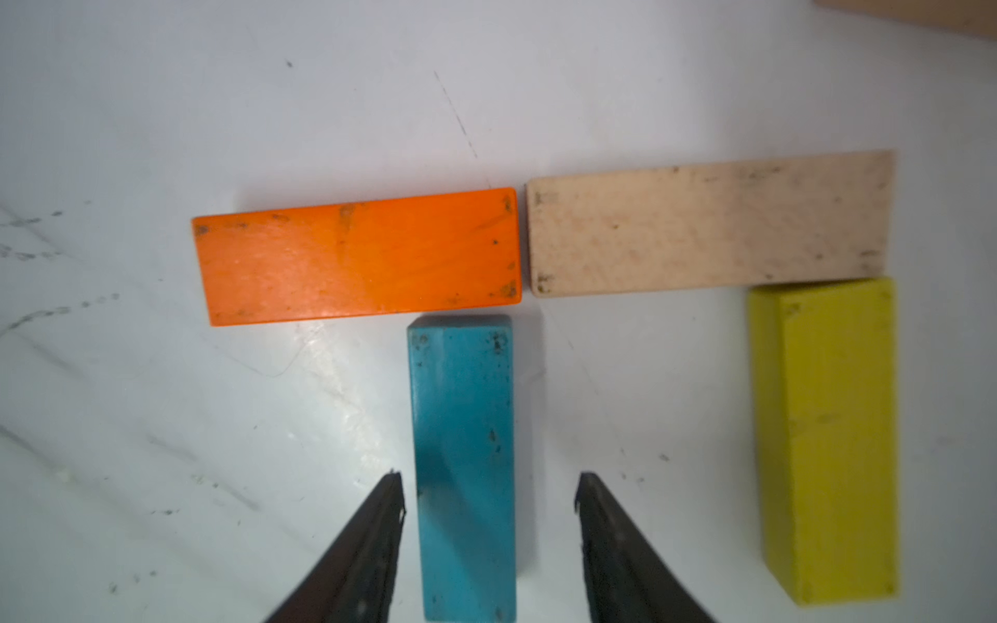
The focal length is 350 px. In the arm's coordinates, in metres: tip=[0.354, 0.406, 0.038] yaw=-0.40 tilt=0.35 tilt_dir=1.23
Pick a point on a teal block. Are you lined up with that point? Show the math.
Teal block: pixel (464, 431)
Spot straight below the gripper: (489, 491)
Offset right in the picture ≈ -0.007 m
Offset up in the picture ≈ 0.017 m
Picture right, in the arm's axes = (cos(yaw), sin(yaw)) = (cos(-0.40), sin(-0.40)) = (0.921, -0.389)
Picture up, in the arm's axes = (-sin(yaw), cos(yaw)) = (0.389, 0.921)
Move = offset right · picture right + offset up · picture up = -0.007 · (0.921, -0.389) + 0.017 · (0.389, 0.921) = (0.000, 0.018) m
New position = tip + move = (0.354, 0.406) + (0.000, 0.018) = (0.354, 0.424) m
Length of the move = √(0.000² + 0.018²) = 0.018 m
Lined up (within 0.02 m)? 0.018 < 0.02, so yes
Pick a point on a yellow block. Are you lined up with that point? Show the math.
Yellow block: pixel (831, 431)
Spot straight below the gripper: (489, 491)
Offset right in the picture ≈ 0.093 m
Offset up in the picture ≈ 0.017 m
Picture right, in the arm's axes = (cos(yaw), sin(yaw)) = (cos(-0.40), sin(-0.40)) = (0.921, -0.389)
Picture up, in the arm's axes = (-sin(yaw), cos(yaw)) = (0.389, 0.921)
Move = offset right · picture right + offset up · picture up = 0.093 · (0.921, -0.389) + 0.017 · (0.389, 0.921) = (0.092, -0.021) m
New position = tip + move = (0.354, 0.406) + (0.092, -0.021) = (0.446, 0.385) m
Length of the move = √(0.092² + (-0.021)²) = 0.094 m
Lined up (within 0.02 m)? 0.094 ≥ 0.02, so no
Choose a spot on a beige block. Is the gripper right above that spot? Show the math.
Beige block: pixel (706, 222)
Spot straight below the gripper: (489, 491)
Offset right in the picture ≈ 0.052 m
Offset up in the picture ≈ 0.069 m
Picture right, in the arm's axes = (cos(yaw), sin(yaw)) = (cos(-0.40), sin(-0.40)) = (0.921, -0.389)
Picture up, in the arm's axes = (-sin(yaw), cos(yaw)) = (0.389, 0.921)
Move = offset right · picture right + offset up · picture up = 0.052 · (0.921, -0.389) + 0.069 · (0.389, 0.921) = (0.075, 0.043) m
New position = tip + move = (0.354, 0.406) + (0.075, 0.043) = (0.429, 0.449) m
Length of the move = √(0.075² + 0.043²) = 0.086 m
Lined up (within 0.02 m)? 0.086 ≥ 0.02, so no
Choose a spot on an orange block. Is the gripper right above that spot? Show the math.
Orange block: pixel (359, 257)
Spot straight below the gripper: (489, 491)
Offset right in the picture ≈ -0.034 m
Offset up in the picture ≈ 0.060 m
Picture right, in the arm's axes = (cos(yaw), sin(yaw)) = (cos(-0.40), sin(-0.40)) = (0.921, -0.389)
Picture up, in the arm's axes = (-sin(yaw), cos(yaw)) = (0.389, 0.921)
Move = offset right · picture right + offset up · picture up = -0.034 · (0.921, -0.389) + 0.060 · (0.389, 0.921) = (-0.008, 0.068) m
New position = tip + move = (0.354, 0.406) + (-0.008, 0.068) = (0.346, 0.474) m
Length of the move = √((-0.008)² + 0.068²) = 0.068 m
Lined up (within 0.02 m)? 0.068 ≥ 0.02, so no
